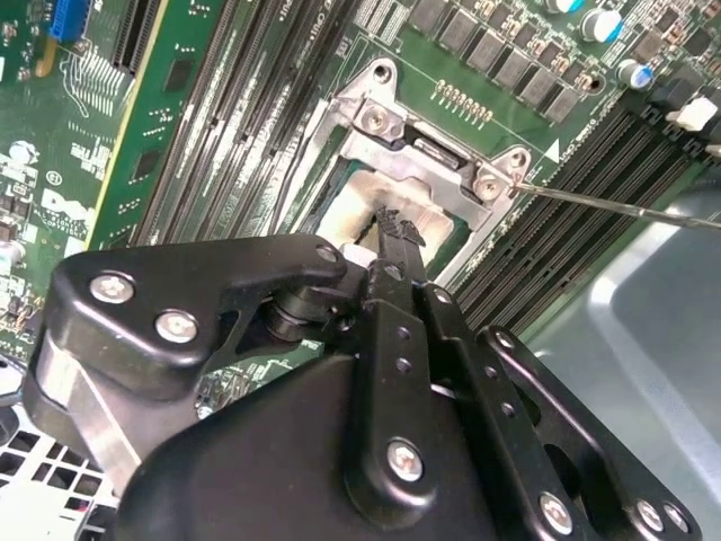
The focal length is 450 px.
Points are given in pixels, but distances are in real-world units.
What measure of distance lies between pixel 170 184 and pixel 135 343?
106 mm

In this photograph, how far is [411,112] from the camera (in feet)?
0.48

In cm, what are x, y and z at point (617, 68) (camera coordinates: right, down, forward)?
(8.2, -6.3, 14.0)

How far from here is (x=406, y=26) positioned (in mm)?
132

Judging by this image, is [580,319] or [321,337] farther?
[580,319]

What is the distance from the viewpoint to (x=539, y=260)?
178mm

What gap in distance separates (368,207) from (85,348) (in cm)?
10.7

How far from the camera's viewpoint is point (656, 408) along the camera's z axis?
143 mm

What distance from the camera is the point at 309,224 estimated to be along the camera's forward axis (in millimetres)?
164

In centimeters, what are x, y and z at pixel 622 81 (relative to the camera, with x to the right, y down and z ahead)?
(8.3, -5.9, 13.9)

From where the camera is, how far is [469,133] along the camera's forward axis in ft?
0.49

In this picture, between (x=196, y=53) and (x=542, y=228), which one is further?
(x=542, y=228)

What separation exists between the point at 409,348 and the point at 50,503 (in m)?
0.24

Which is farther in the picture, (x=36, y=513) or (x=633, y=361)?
(x=36, y=513)

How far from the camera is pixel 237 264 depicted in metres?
0.09

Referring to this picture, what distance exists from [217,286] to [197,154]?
85 mm

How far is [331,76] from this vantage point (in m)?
0.14
